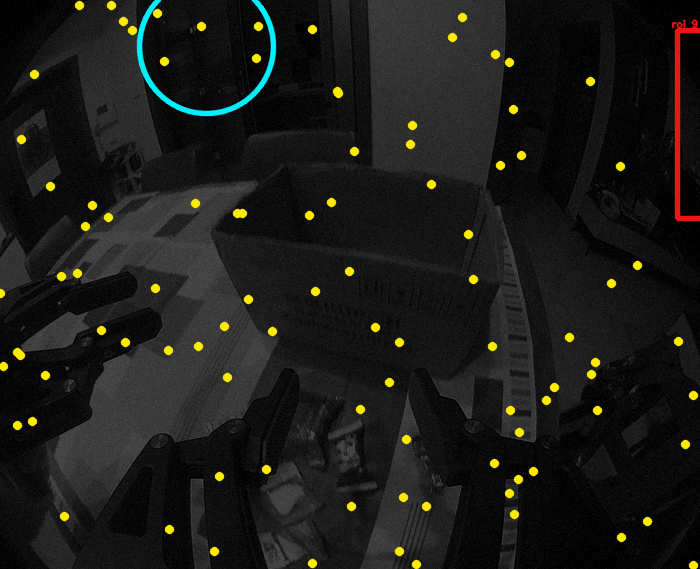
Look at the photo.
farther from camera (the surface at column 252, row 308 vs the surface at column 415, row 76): surface at column 415, row 76
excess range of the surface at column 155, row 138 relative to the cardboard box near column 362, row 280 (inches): 43.9
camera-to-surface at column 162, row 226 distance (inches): 21.1
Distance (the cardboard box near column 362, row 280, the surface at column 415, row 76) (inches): 47.3
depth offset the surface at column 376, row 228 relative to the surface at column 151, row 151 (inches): -42.5
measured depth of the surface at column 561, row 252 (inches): 59.6
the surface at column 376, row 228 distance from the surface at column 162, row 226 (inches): 22.2
